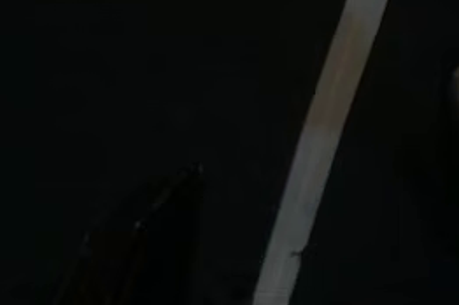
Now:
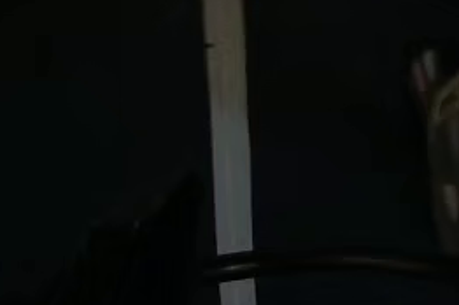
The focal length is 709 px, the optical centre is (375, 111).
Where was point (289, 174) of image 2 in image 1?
[416, 62]
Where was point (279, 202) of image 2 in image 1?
[396, 87]
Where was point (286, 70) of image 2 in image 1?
out of view
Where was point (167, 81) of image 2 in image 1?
out of view
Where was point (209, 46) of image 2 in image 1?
out of view
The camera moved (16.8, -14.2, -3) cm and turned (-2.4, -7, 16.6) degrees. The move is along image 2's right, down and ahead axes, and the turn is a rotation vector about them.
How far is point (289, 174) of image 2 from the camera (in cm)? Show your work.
In image 1: (416, 62)
Lens distortion: small
Corrected for the turn = (416, 62) rotated by (2.4, 7, -16.6) degrees = (483, 9)
Parallax in x = 483 - 289 = 194 px
Pixels from centre = 483 - 375 = 108 px
Depth = (focal length * move right - pixels from centre * move ahead) / parallax = (709 * 16.8 - 108 * (-3)) / 194 = (11911.2 - (-324)) / 194 = 12235.2 / 194 = 63.1 cm
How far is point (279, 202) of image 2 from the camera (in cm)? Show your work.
In image 1: (396, 87)
Lens distortion: small
Corrected for the turn = (396, 87) rotated by (2.4, 7, -16.6) degrees = (470, 40)
Parallax in x = 470 - 279 = 191 px
Pixels from centre = 470 - 375 = 95 px
Depth = (focal length * move right - pixels from centre * move ahead) / parallax = (709 * 16.8 - 95 * (-3)) / 191 = (11911.2 - (-285)) / 191 = 12196.2 / 191 = 63.9 cm
